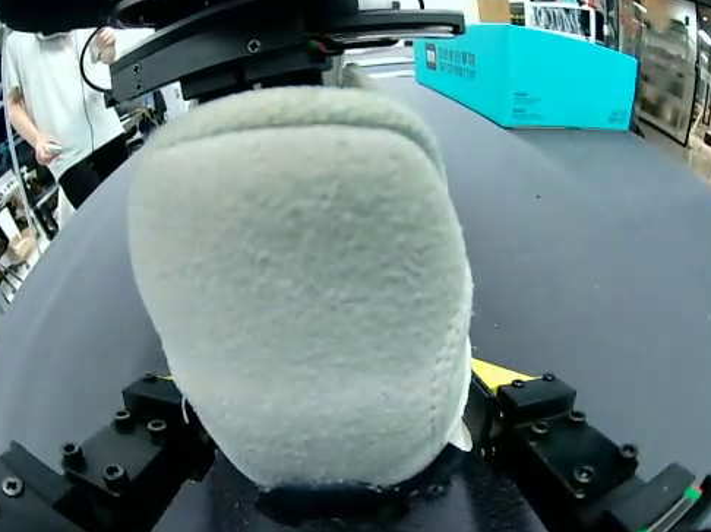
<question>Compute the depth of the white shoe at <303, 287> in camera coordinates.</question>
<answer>Approx. 1.9in.</answer>
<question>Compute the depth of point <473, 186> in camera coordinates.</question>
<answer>Approx. 9.3in.</answer>
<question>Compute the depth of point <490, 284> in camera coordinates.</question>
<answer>Approx. 6.3in.</answer>
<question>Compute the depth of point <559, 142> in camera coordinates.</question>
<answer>Approx. 11.8in.</answer>
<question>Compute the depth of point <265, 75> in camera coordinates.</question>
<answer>Approx. 2.9in.</answer>
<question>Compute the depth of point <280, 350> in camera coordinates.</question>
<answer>Approx. 2.0in.</answer>
